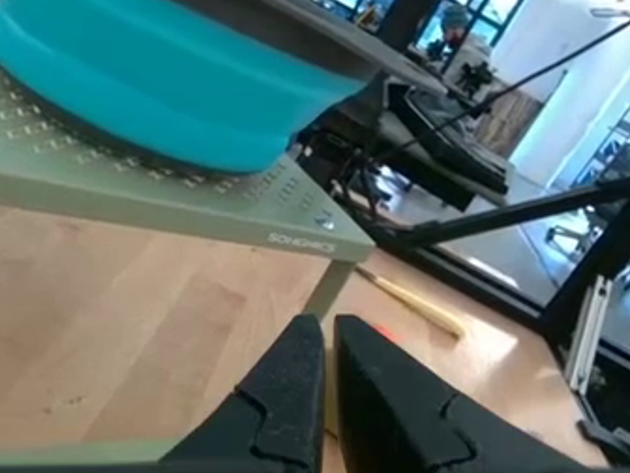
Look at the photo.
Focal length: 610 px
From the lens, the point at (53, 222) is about 0.458 m away.
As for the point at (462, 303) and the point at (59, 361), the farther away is the point at (462, 303).
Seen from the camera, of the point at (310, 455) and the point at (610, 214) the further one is the point at (610, 214).
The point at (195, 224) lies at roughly 0.235 m from the camera.
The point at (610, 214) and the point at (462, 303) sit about 0.229 m from each other.
